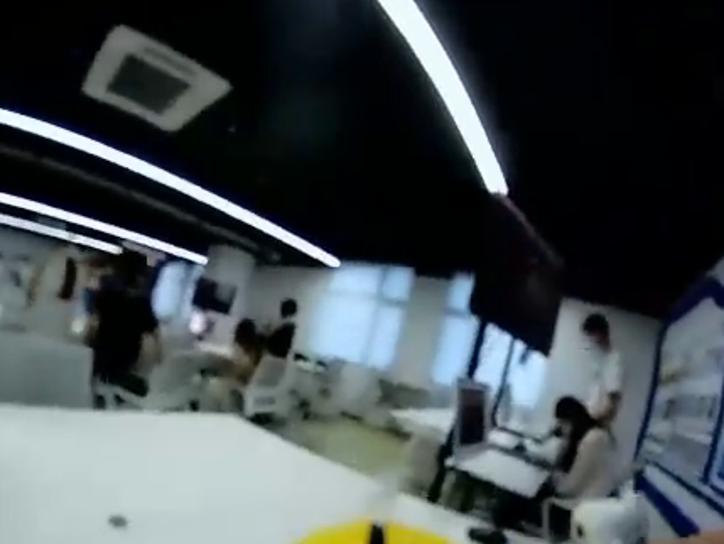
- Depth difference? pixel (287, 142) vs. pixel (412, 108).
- 0.67 m
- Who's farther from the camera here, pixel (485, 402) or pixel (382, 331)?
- pixel (382, 331)
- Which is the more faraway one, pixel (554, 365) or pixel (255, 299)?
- pixel (255, 299)
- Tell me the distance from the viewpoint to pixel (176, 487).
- 0.53 m
